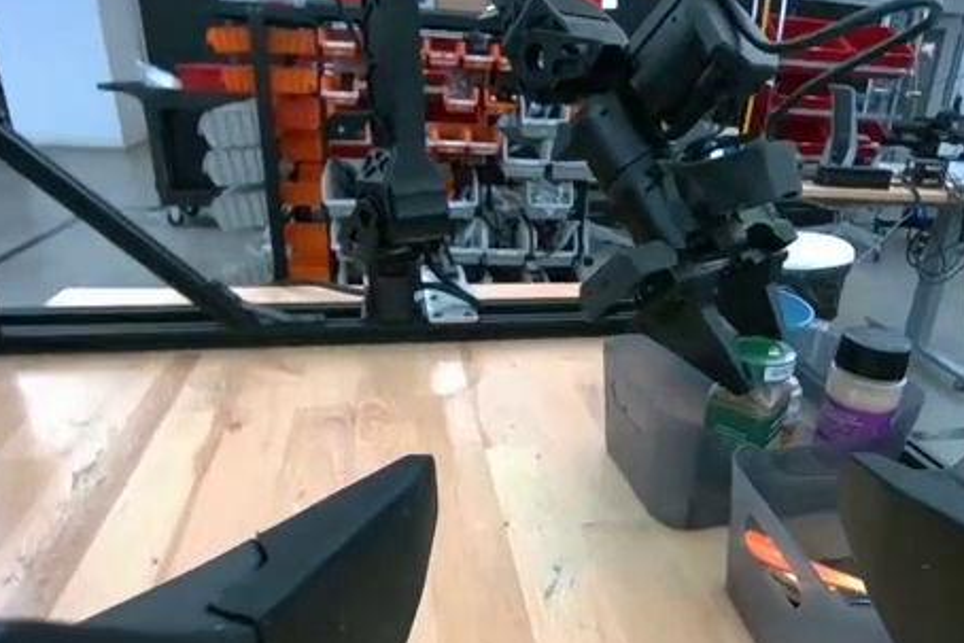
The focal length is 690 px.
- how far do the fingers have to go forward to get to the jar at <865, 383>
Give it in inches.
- Around 12.2 inches to go.
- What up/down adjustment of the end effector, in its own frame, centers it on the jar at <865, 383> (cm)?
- You'd move 11.1 centimetres down.
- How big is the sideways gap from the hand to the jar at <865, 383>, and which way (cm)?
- Something like 17.9 centimetres right.
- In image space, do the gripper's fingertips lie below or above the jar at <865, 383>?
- The gripper's fingertips appear below the jar at <865, 383> in the frame.
